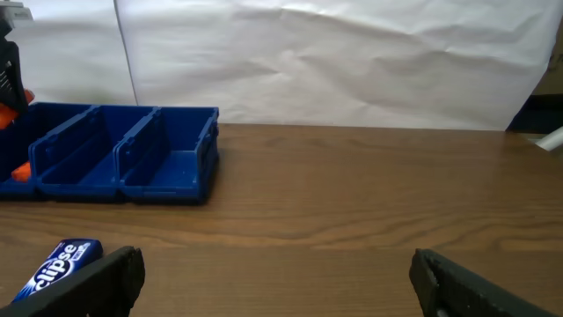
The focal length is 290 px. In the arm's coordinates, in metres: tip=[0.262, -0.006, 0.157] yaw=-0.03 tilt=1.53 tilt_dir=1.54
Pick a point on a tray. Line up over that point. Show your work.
Tray: at (115, 153)
Where the gripper would land: below the picture
Offset right in the picture ≈ -0.197 m
Offset up in the picture ≈ 0.224 m
Picture right, in the arm's axes = (cos(yaw), sin(yaw)) = (cos(-0.03), sin(-0.03)) = (1.000, -0.030)
Picture up, in the arm's axes = (-sin(yaw), cos(yaw)) = (0.030, 1.000)
Move = offset right × picture right + offset up × picture up = -0.197 × (1.000, -0.030) + 0.224 × (0.030, 1.000) = (-0.190, 0.230) m
New position = tip + move = (0.262, -0.006) + (-0.190, 0.230) = (0.072, 0.224) m
Distance to move = √((-0.190)² + 0.230²) = 0.298 m
Already lined up (within 0.02 m)? 0.298 ≥ 0.02, so no
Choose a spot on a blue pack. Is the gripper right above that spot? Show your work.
Blue pack: at (62, 263)
Where the gripper would land: below the picture
Offset right in the picture ≈ -0.196 m
Offset up in the picture ≈ 0.102 m
Picture right, in the arm's axes = (cos(yaw), sin(yaw)) = (cos(-0.03), sin(-0.03)) = (1.000, -0.030)
Picture up, in the arm's axes = (-sin(yaw), cos(yaw)) = (0.030, 1.000)
Move = offset right × picture right + offset up × picture up = -0.196 × (1.000, -0.030) + 0.102 × (0.030, 1.000) = (-0.193, 0.108) m
New position = tip + move = (0.262, -0.006) + (-0.193, 0.108) = (0.069, 0.102) m
Distance to move = √((-0.193)² + 0.108²) = 0.221 m
Lined up (within 0.02 m)? 0.221 ≥ 0.02, so no
